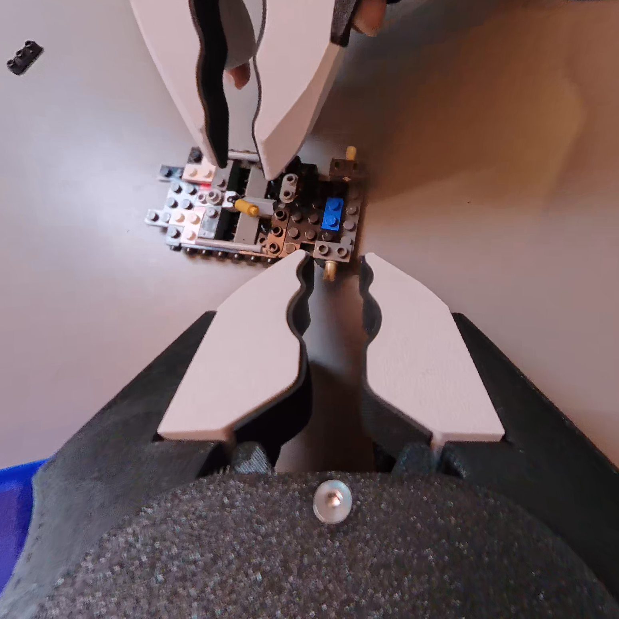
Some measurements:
How far does point column 63, row 75 lie from the point of view of this shot? No need to be exact.
Answer:
Roughly 20cm.
How far does point column 87, row 246 lie from the point of view of this shot? No need to be exact.
Answer:
Roughly 18cm.
How far does point column 290, row 64 lie from the point of view of this shot? No need to be exact.
Answer:
Roughly 10cm.
How far does point column 170, row 15 lie from the point of view of this shot? No need to be exact.
Answer:
Roughly 10cm.
